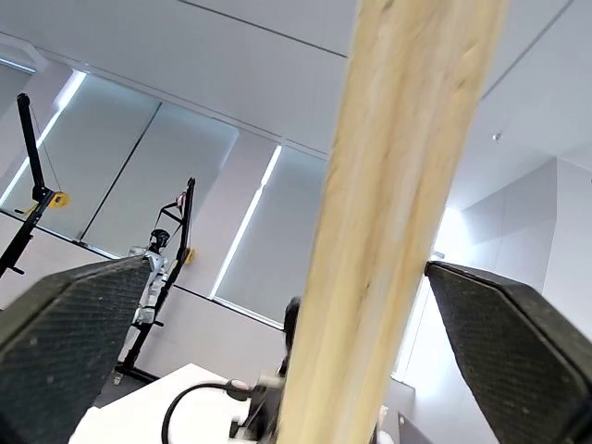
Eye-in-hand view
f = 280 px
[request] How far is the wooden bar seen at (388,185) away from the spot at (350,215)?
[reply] About 1.4 centimeters.
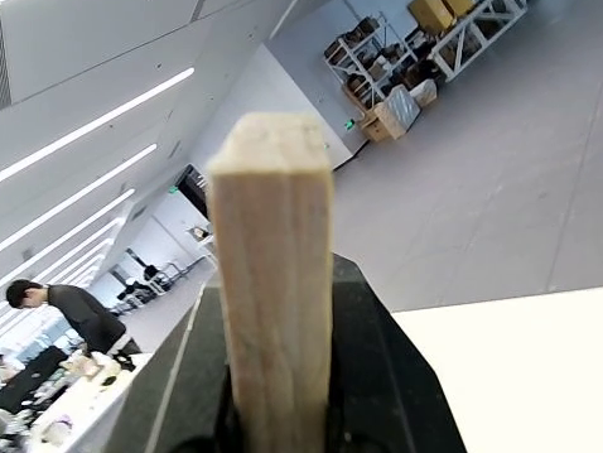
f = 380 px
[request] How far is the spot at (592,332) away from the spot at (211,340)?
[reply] About 43.2 centimeters.
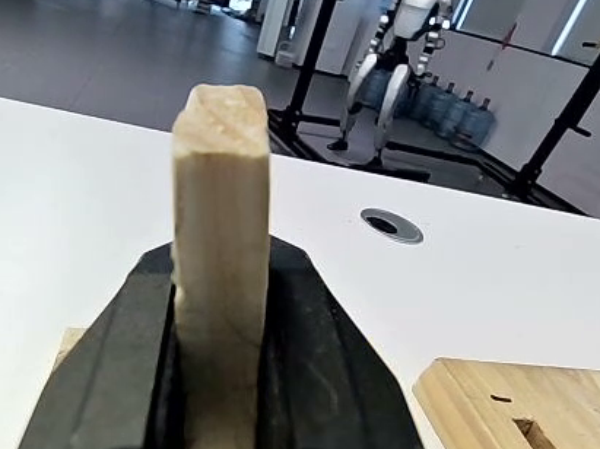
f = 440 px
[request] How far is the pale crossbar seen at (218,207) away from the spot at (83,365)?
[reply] About 2.8 centimeters.
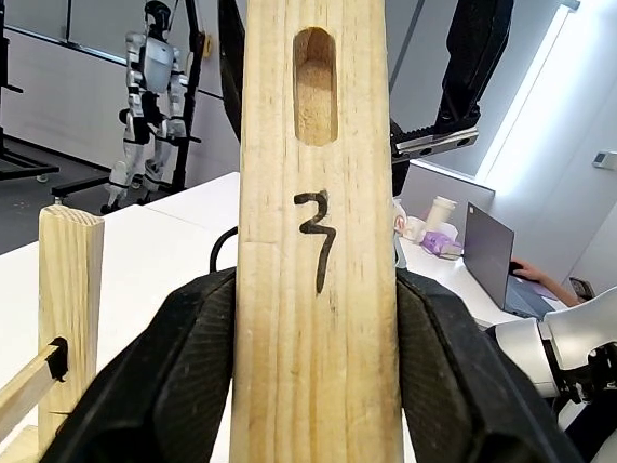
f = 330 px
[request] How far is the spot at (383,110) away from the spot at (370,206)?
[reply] About 2.8 centimeters.
